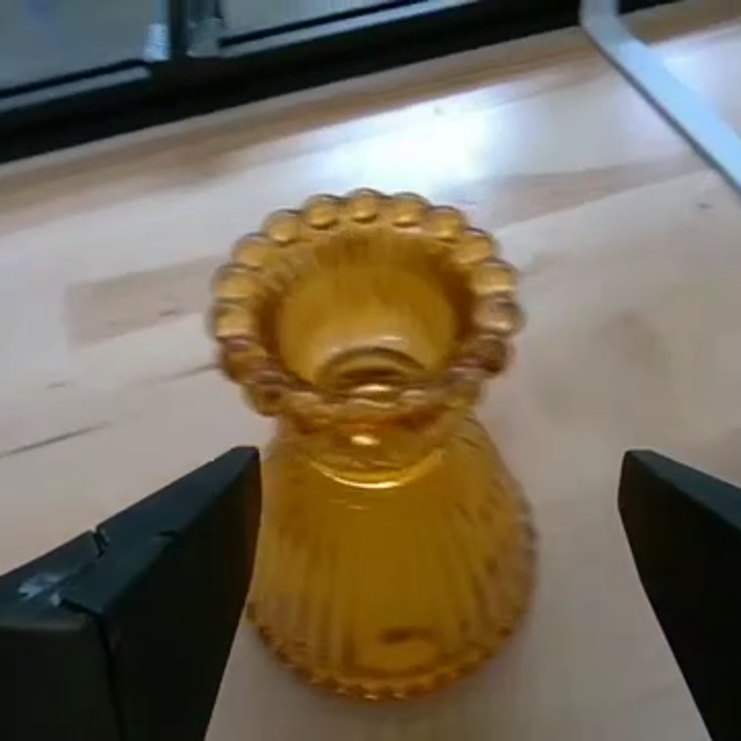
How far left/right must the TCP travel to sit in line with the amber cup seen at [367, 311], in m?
left 0.012
